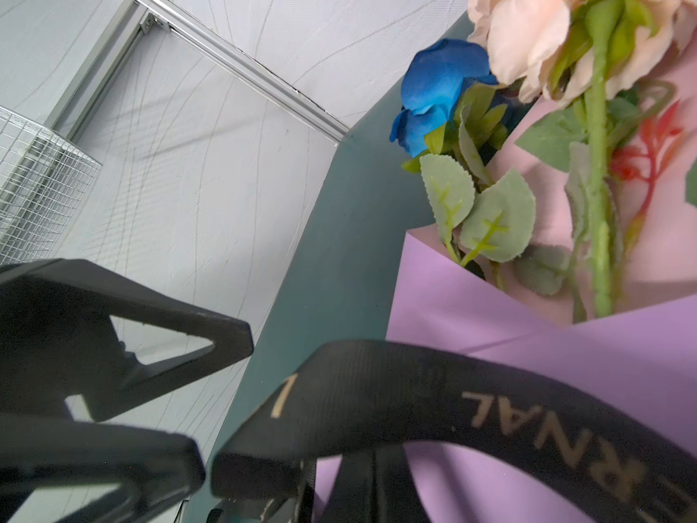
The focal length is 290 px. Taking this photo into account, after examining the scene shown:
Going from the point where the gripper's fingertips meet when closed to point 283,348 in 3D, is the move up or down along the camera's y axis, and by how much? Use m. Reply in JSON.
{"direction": "down", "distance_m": 0.059}

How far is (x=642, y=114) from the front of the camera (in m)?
0.097

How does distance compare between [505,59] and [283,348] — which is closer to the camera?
[505,59]

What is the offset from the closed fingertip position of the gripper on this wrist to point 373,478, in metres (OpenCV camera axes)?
(-0.001, 0.000, -0.025)

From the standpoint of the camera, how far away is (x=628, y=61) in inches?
3.66

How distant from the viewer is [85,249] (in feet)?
1.668

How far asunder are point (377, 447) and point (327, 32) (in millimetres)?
501

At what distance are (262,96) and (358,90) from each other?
0.213 metres

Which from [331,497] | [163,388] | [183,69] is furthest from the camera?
[183,69]

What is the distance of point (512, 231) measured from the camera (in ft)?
0.387

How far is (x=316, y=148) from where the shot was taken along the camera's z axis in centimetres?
63.7

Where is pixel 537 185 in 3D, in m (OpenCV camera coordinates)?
(0.087, -0.032, 0.127)

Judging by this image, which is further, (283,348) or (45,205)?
(45,205)

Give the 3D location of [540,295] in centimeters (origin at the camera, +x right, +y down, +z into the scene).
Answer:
(7.5, 1.2, 10.9)

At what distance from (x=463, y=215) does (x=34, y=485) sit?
159mm

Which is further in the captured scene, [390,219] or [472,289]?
[390,219]

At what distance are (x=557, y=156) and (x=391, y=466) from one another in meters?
0.127

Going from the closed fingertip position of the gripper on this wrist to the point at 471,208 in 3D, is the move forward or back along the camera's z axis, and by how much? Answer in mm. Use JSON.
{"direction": "forward", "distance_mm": 36}

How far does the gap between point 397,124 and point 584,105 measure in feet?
0.315

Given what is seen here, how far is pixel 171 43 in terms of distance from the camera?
542 mm

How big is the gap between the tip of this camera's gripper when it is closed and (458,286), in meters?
0.060

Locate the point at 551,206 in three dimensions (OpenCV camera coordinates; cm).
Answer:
(8.6, -2.2, 11.8)

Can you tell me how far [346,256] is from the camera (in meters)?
0.327

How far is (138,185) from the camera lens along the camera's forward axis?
0.531 meters

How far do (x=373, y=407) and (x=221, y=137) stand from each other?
0.615m

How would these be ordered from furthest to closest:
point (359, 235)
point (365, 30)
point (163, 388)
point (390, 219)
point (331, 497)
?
point (365, 30)
point (359, 235)
point (390, 219)
point (163, 388)
point (331, 497)

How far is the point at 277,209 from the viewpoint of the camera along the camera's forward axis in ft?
2.008
